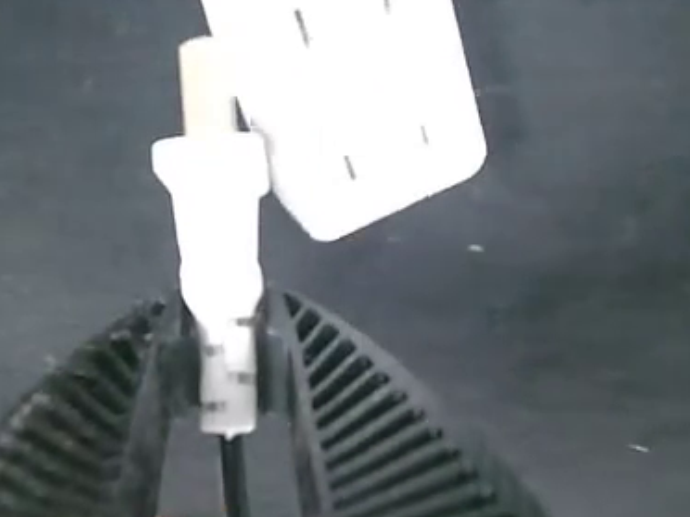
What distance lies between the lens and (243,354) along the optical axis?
0.13 meters

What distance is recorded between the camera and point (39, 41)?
0.425 ft

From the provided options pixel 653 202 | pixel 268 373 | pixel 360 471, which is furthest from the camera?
pixel 653 202

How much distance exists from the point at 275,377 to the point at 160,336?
17mm

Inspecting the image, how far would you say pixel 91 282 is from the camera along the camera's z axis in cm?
15.8

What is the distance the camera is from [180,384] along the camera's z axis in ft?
0.40

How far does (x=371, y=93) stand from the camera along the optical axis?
4.72 inches

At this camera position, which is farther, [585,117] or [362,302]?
[362,302]

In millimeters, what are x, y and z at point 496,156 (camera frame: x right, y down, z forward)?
(25, -17, 141)

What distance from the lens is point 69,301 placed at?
0.16 m

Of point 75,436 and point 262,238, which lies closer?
point 75,436

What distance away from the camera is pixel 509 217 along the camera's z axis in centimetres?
14.8

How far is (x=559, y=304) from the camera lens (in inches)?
6.25

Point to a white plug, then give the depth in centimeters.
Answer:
(214, 201), 11.8 centimeters

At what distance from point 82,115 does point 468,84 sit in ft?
0.21

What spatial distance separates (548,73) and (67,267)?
0.302 ft

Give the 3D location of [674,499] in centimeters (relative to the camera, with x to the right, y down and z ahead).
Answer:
(6.9, 5.0, 18.9)

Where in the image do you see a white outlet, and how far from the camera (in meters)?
[342, 49], 0.116 meters
